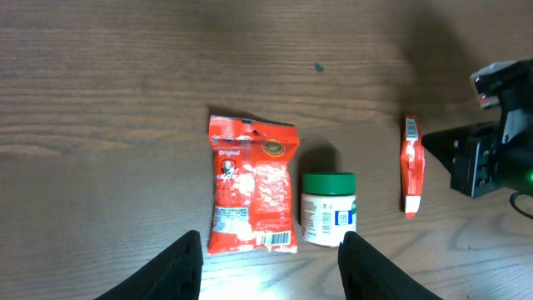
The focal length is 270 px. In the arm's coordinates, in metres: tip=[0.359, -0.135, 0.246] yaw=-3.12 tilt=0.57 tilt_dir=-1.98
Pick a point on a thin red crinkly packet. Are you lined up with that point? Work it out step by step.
Thin red crinkly packet: at (254, 145)
Where the gripper would land: (215, 189)
Error right in the image ≈ 0.044 m
Error up in the image ≈ 0.053 m
Image right, in the arm's axes = (cos(yaw), sin(yaw)) = (cos(-3.12), sin(-3.12)) = (-1.000, -0.022)
Image up, in the arm's axes = (-sin(yaw), cos(yaw)) = (0.022, -1.000)
Move = error right × image right + error up × image up = 0.044 × (-1.000, -0.022) + 0.053 × (0.022, -1.000) = (-0.043, -0.054) m
Target = tip + move = (0.359, -0.135) + (-0.043, -0.054) = (0.316, -0.189) m
Length of the move = √((-0.043)² + (-0.054)²) = 0.069 m
Lined up (within 0.02 m)? 0.069 ≥ 0.02, so no
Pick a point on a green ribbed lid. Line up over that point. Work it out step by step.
Green ribbed lid: at (321, 183)
Where the gripper would land: (215, 189)
Error right in the image ≈ 0.118 m
Error up in the image ≈ 0.009 m
Image right, in the arm's axes = (cos(yaw), sin(yaw)) = (cos(-3.12), sin(-3.12)) = (-1.000, -0.022)
Image up, in the arm's axes = (-sin(yaw), cos(yaw)) = (0.022, -1.000)
Move = error right × image right + error up × image up = 0.118 × (-1.000, -0.022) + 0.009 × (0.022, -1.000) = (-0.118, -0.012) m
Target = tip + move = (0.359, -0.135) + (-0.118, -0.012) = (0.241, -0.147) m
Length of the move = √((-0.118)² + (-0.012)²) = 0.119 m
Lined up before the move (within 0.02 m)? 0.119 ≥ 0.02, so no
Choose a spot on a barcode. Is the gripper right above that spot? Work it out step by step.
Barcode: at (280, 237)
Where the gripper would land: (215, 189)
Error right in the image ≈ 0.078 m
Error up in the image ≈ -0.058 m
Image right, in the arm's axes = (cos(yaw), sin(yaw)) = (cos(-3.12), sin(-3.12)) = (-1.000, -0.022)
Image up, in the arm's axes = (-sin(yaw), cos(yaw)) = (0.022, -1.000)
Move = error right × image right + error up × image up = 0.078 × (-1.000, -0.022) + (-0.058) × (0.022, -1.000) = (-0.079, 0.056) m
Target = tip + move = (0.359, -0.135) + (-0.079, 0.056) = (0.280, -0.079) m
Length of the move = √((-0.079)² + 0.056²) = 0.097 m
Lined up (within 0.02 m)? 0.097 ≥ 0.02, so no
